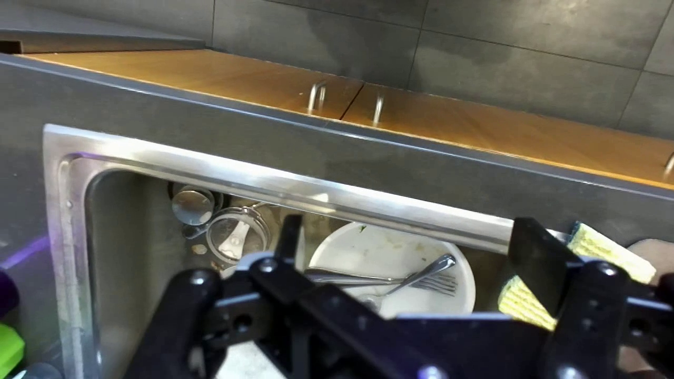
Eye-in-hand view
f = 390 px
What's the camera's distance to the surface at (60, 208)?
Maybe 0.41 m.

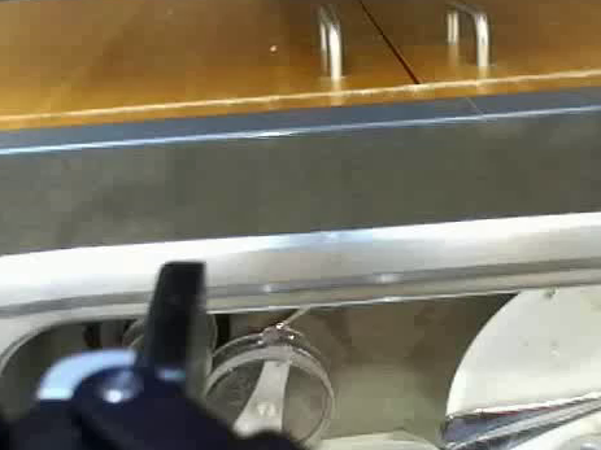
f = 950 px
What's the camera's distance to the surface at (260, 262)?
Maybe 0.42 m.

